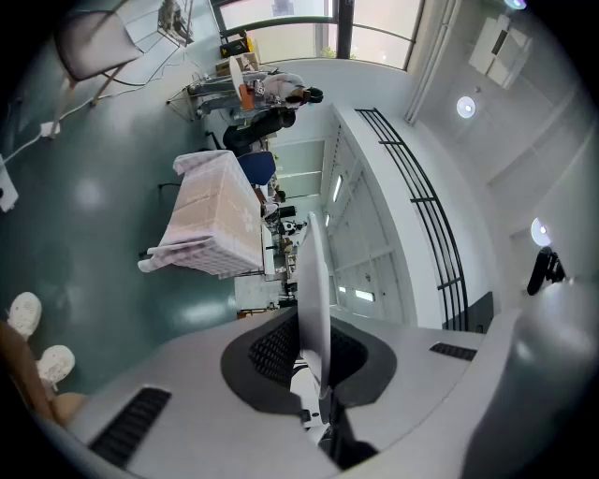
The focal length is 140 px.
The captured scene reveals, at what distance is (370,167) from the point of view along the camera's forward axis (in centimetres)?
209.9

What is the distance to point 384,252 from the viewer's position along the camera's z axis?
2216mm

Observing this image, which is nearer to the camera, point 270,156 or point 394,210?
point 270,156

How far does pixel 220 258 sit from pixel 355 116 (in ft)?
12.620

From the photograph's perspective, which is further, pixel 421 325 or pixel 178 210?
pixel 421 325

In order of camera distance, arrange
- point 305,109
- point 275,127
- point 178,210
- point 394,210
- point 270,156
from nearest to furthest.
1. point 178,210
2. point 275,127
3. point 270,156
4. point 394,210
5. point 305,109

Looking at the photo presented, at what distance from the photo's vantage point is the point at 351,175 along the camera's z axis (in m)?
2.988

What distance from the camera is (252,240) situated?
0.968m

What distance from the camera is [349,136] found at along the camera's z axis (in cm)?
250.3

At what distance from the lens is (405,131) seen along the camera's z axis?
2.677 meters

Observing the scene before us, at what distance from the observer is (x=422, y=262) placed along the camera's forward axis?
157.9cm

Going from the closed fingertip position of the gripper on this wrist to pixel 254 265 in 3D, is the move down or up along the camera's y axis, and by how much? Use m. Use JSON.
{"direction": "down", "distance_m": 0.145}

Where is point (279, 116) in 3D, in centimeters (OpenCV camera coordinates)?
(-22.1, -124.6, 117.7)

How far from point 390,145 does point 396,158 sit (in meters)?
0.409

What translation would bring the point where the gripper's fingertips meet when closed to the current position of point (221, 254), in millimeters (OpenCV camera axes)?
(-398, 28, 526)

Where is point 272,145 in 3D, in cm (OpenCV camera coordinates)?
(-87.2, -286.8, 388.7)

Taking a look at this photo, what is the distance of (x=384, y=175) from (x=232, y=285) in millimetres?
2741

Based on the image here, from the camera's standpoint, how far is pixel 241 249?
761 mm

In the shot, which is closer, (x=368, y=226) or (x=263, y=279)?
(x=368, y=226)

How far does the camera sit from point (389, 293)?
7.971ft

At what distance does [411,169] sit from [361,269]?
2773 mm

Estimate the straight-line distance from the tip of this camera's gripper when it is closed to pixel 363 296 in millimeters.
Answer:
3599

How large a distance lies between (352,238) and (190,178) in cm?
423.9

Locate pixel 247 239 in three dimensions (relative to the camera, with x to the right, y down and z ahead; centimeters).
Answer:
(-34.5, 1.6, 87.9)

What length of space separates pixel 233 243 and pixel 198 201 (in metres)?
0.278

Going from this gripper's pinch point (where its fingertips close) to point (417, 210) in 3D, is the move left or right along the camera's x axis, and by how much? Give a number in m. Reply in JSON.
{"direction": "right", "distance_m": 1.989}

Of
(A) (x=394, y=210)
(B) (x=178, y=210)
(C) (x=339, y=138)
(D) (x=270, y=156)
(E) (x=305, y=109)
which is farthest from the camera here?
(C) (x=339, y=138)
